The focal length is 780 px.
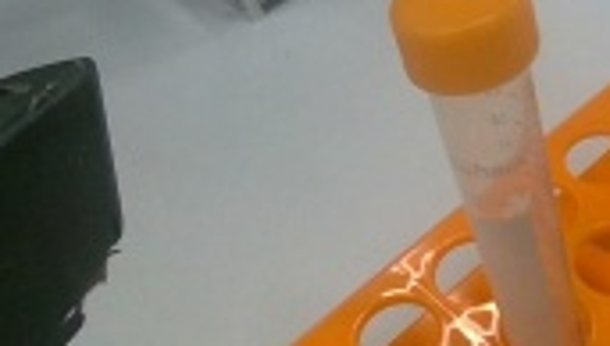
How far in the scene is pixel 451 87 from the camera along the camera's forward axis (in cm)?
10.8

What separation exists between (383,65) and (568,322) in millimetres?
182

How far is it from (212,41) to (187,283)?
0.14 meters

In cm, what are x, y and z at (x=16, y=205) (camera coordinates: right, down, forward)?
(-2.6, 0.3, 7.7)

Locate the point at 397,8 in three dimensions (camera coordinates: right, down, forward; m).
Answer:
(0.014, -0.024, 0.111)

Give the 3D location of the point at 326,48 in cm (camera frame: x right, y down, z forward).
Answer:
(1.0, -5.4, 33.2)

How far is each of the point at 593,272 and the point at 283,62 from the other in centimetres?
19.5

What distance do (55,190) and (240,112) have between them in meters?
0.24

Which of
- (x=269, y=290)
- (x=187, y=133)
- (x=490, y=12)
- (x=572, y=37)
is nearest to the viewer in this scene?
(x=490, y=12)

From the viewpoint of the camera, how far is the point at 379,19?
1.105 ft

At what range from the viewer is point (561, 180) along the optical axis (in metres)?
0.18

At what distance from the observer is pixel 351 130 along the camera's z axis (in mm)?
293

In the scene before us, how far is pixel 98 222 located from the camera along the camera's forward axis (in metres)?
0.09

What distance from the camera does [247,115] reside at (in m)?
0.32

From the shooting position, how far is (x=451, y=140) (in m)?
0.12

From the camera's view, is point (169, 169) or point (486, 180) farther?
point (169, 169)

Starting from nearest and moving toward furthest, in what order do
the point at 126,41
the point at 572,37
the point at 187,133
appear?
the point at 572,37, the point at 187,133, the point at 126,41

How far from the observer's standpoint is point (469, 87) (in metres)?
0.11

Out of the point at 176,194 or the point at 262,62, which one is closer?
the point at 176,194

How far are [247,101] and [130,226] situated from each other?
0.224 feet

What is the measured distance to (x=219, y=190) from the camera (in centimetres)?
29.1

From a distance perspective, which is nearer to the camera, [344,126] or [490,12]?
[490,12]

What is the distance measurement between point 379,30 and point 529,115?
0.22m
